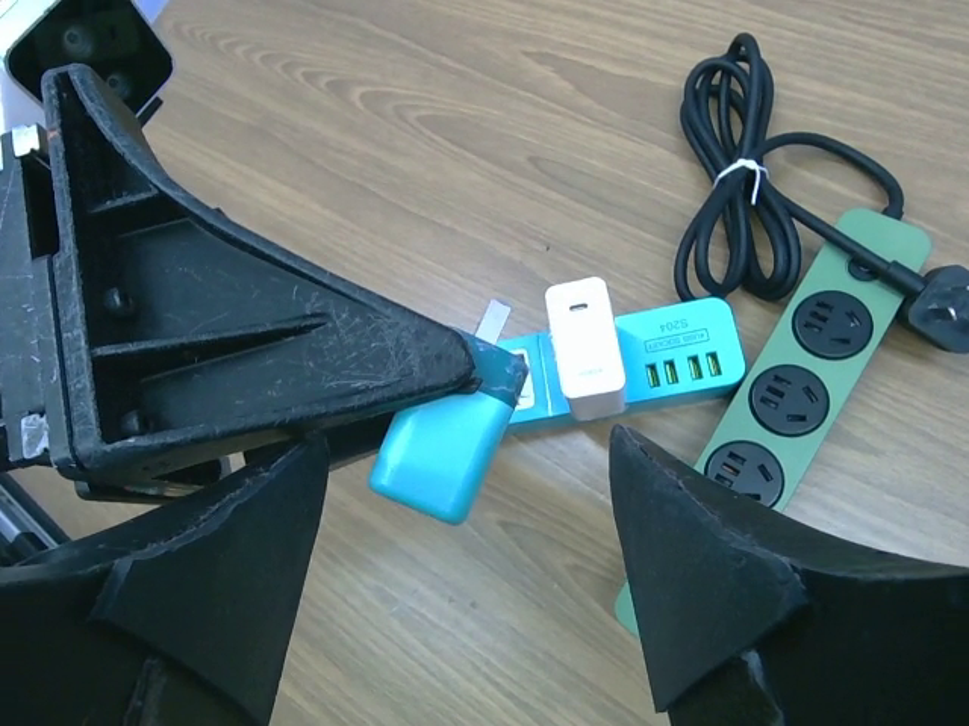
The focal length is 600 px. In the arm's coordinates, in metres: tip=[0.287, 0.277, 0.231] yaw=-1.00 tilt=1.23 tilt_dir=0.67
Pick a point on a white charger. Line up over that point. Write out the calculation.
White charger: at (583, 345)
Spot straight below the gripper: (466, 444)
Gap right in the image ≈ 0.019 m
Gap up in the image ≈ 0.067 m
Image right, in the arm's axes = (cos(yaw), sin(yaw)) = (cos(-1.00), sin(-1.00)) = (0.540, -0.841)
Image up, in the arm's axes = (-sin(yaw), cos(yaw)) = (0.841, 0.540)
Move = gap right * image right + gap up * image up = 0.019 * (0.540, -0.841) + 0.067 * (0.841, 0.540) = (0.067, 0.020) m
Goal = tip + move = (0.287, 0.277) + (0.067, 0.020) = (0.354, 0.297) m
Length of the move = sqrt(0.067^2 + 0.020^2) = 0.070 m
Lined up before the move (within 0.02 m)? 0.070 >= 0.02, so no
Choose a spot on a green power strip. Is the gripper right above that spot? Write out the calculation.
Green power strip: at (803, 380)
Spot straight below the gripper: (466, 444)
Gap right in the image ≈ 0.120 m
Gap up in the image ≈ 0.059 m
Image right, in the arm's axes = (cos(yaw), sin(yaw)) = (cos(-1.00), sin(-1.00)) = (0.540, -0.841)
Image up, in the arm's axes = (-sin(yaw), cos(yaw)) = (0.841, 0.540)
Move = gap right * image right + gap up * image up = 0.120 * (0.540, -0.841) + 0.059 * (0.841, 0.540) = (0.114, -0.069) m
Goal = tip + move = (0.287, 0.277) + (0.114, -0.069) = (0.401, 0.208) m
Length of the move = sqrt(0.114^2 + (-0.069)^2) = 0.133 m
Lined up (within 0.02 m)? 0.133 >= 0.02, so no
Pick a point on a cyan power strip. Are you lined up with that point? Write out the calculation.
Cyan power strip: at (666, 353)
Spot straight below the gripper: (466, 444)
Gap right in the image ≈ 0.057 m
Gap up in the image ≈ 0.080 m
Image right, in the arm's axes = (cos(yaw), sin(yaw)) = (cos(-1.00), sin(-1.00)) = (0.540, -0.841)
Image up, in the arm's axes = (-sin(yaw), cos(yaw)) = (0.841, 0.540)
Move = gap right * image right + gap up * image up = 0.057 * (0.540, -0.841) + 0.080 * (0.841, 0.540) = (0.098, -0.005) m
Goal = tip + move = (0.287, 0.277) + (0.098, -0.005) = (0.385, 0.272) m
Length of the move = sqrt(0.098^2 + (-0.005)^2) = 0.098 m
Lined up (within 0.02 m)? 0.098 >= 0.02, so no
